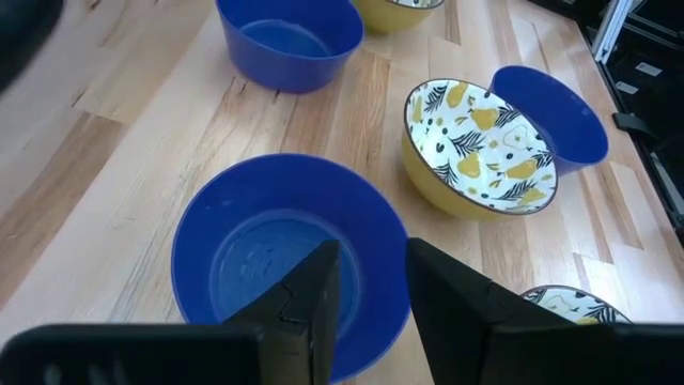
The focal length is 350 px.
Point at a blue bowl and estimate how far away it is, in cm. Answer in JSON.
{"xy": [293, 37], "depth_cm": 33.3}
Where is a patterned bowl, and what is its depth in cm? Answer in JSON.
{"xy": [478, 159], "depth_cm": 29.6}
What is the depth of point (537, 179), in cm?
25.8
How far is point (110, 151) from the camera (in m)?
0.221
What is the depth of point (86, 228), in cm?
19.3
